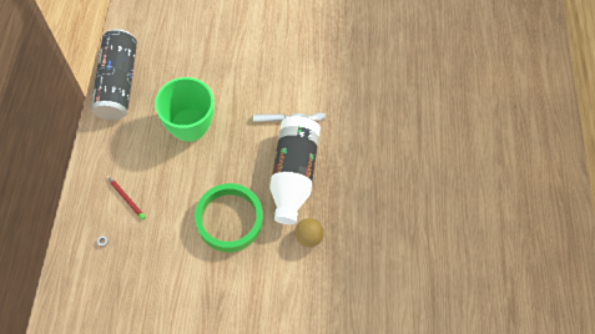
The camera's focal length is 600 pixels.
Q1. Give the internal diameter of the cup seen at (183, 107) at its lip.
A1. About 0.07 m.

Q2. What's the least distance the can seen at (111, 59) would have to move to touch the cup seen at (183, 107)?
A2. About 0.05 m.

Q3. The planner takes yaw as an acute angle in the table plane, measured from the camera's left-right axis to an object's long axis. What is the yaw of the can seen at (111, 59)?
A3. About 90 deg.

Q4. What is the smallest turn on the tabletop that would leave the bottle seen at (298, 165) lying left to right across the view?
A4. About 82 deg.

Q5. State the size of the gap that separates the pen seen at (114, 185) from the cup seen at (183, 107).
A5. About 0.10 m.

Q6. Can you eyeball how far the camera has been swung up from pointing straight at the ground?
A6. About 24 deg.

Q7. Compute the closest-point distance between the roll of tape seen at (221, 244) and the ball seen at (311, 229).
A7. About 0.05 m.

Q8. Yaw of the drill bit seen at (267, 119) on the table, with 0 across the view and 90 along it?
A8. About 3 deg.

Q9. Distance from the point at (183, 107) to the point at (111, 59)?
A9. About 0.13 m.

